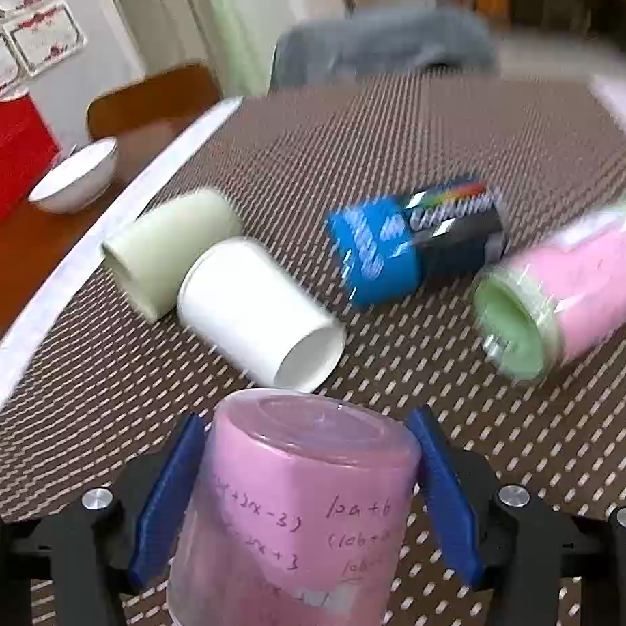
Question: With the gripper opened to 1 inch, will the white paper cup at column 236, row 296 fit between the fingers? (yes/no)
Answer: No.

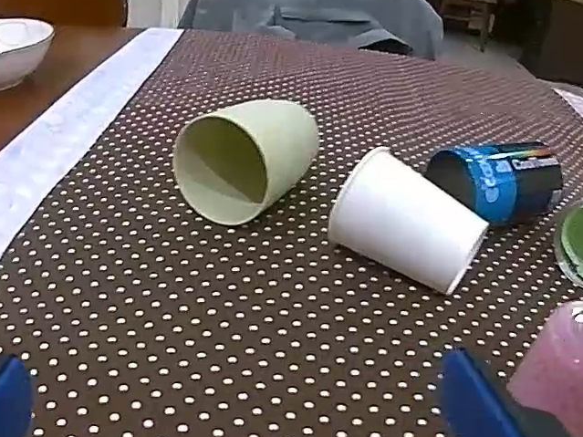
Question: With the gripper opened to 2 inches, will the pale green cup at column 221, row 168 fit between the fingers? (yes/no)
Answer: No.

